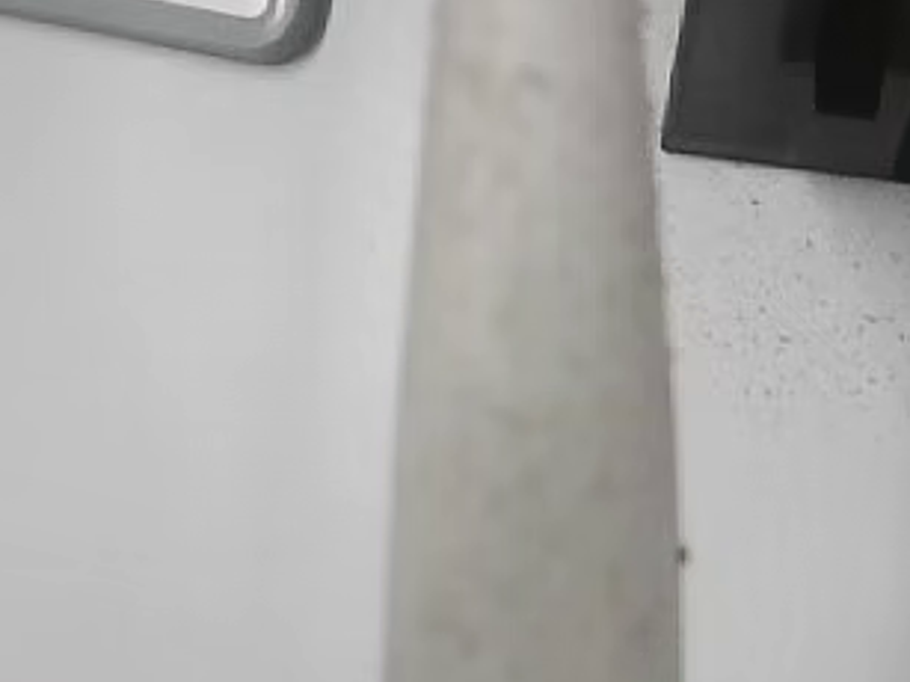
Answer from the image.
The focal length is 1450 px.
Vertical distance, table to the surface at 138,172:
0.0cm
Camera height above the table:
32.2cm
